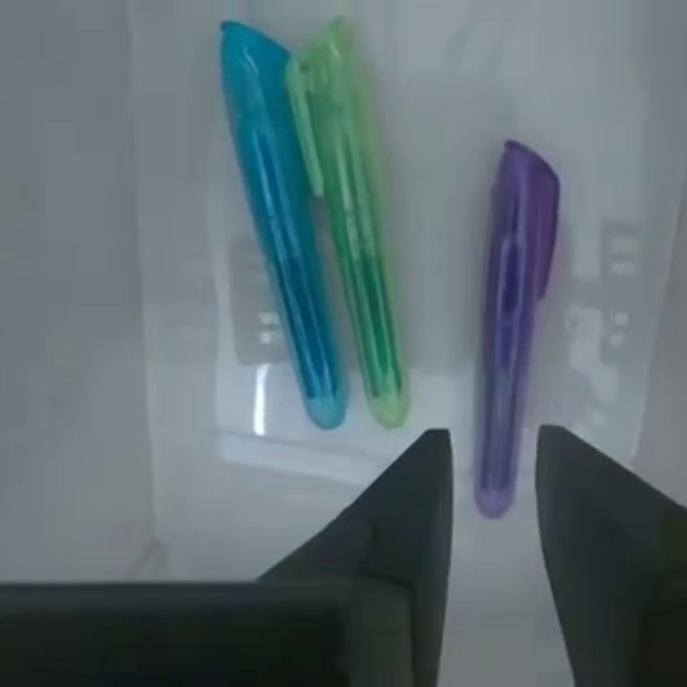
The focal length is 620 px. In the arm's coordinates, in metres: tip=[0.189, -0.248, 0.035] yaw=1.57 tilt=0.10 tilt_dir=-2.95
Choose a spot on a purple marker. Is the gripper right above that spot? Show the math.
Purple marker: at (516, 258)
Spot straight below the gripper: (484, 375)
Offset right in the image ≈ 0.007 m
Offset up in the image ≈ 0.029 m
Image right, in the arm's axes = (cos(yaw), sin(yaw)) = (cos(1.57), sin(1.57)) = (0.001, 1.000)
Image up, in the arm's axes = (-sin(yaw), cos(yaw)) = (-1.000, 0.001)
Move = offset right · image right + offset up · image up = 0.007 · (0.001, 1.000) + 0.029 · (-1.000, 0.001) = (-0.029, 0.007) m
Target = tip + move = (0.189, -0.248) + (-0.029, 0.007) = (0.160, -0.241) m
Length of the move = √((-0.029)² + 0.007²) = 0.030 m
Lined up (within 0.02 m)? 0.030 ≥ 0.02, so no
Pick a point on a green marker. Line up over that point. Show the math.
Green marker: at (325, 75)
Spot straight below the gripper: (484, 375)
Offset right in the image ≈ -0.036 m
Offset up in the image ≈ 0.068 m
Image right, in the arm's axes = (cos(yaw), sin(yaw)) = (cos(1.57), sin(1.57)) = (0.001, 1.000)
Image up, in the arm's axes = (-sin(yaw), cos(yaw)) = (-1.000, 0.001)
Move = offset right · image right + offset up · image up = -0.036 · (0.001, 1.000) + 0.068 · (-1.000, 0.001) = (-0.068, -0.036) m
Target = tip + move = (0.189, -0.248) + (-0.068, -0.036) = (0.121, -0.284) m
Length of the move = √((-0.068)² + (-0.036)²) = 0.077 m
Lined up already (within 0.02 m)? 0.077 ≥ 0.02, so no
